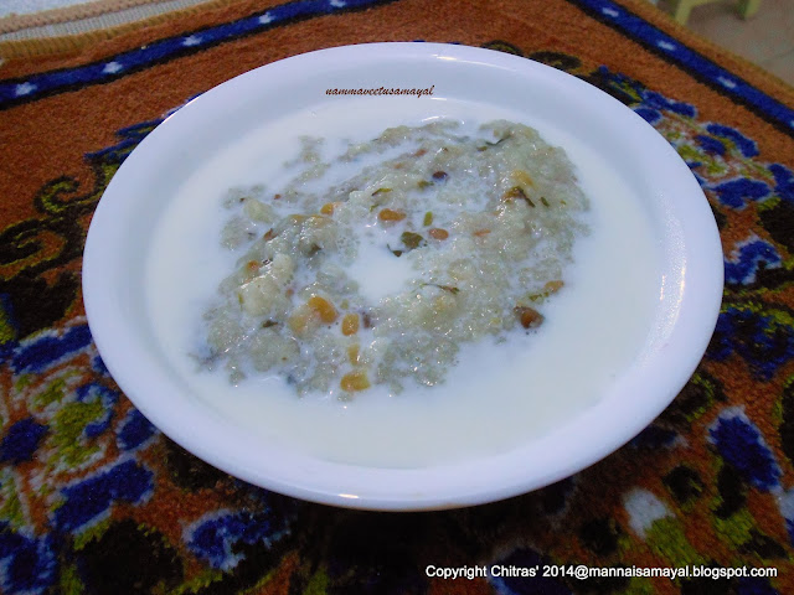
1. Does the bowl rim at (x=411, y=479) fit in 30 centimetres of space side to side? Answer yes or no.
yes
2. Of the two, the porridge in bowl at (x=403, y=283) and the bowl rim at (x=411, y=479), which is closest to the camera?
the bowl rim
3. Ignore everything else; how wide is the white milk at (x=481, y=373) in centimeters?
13.7 centimetres
